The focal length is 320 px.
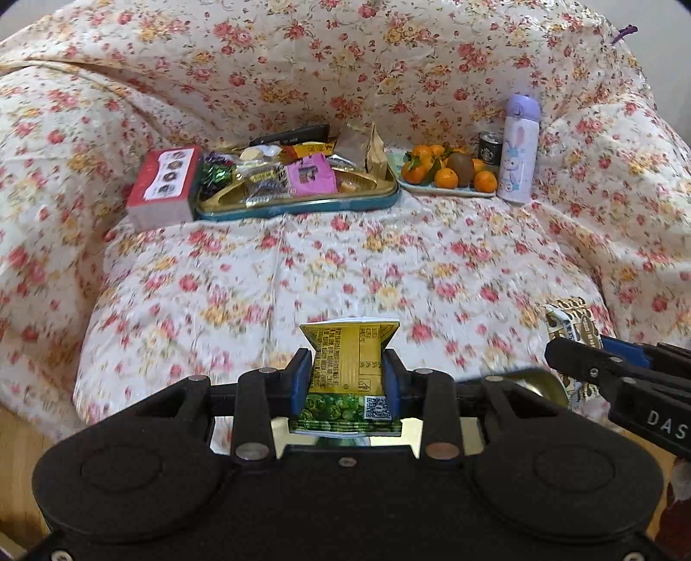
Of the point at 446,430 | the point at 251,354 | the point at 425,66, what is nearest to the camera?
the point at 446,430

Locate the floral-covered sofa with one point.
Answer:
(388,267)

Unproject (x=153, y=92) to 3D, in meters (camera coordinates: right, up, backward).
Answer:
(-0.329, 0.319, -0.395)

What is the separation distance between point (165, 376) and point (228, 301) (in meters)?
0.113

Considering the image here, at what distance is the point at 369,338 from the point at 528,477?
0.104m

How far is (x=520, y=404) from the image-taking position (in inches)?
3.08

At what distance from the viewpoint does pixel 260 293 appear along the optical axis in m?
0.359

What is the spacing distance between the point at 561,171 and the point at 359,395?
562 mm

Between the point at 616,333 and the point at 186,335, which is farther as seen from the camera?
the point at 616,333

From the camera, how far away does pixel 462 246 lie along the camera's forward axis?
17.05 inches

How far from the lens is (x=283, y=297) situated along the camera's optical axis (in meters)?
0.358

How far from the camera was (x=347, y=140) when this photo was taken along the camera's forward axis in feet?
1.685

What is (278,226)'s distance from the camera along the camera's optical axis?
424 millimetres

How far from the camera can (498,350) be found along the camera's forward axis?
324mm

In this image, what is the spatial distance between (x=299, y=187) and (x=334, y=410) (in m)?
0.368

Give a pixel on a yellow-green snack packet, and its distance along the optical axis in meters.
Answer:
(345,366), 0.140 meters

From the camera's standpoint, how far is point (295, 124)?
21.22 inches

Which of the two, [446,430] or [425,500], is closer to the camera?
[425,500]

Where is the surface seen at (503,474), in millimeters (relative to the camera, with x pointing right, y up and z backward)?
(30, -37, -49)
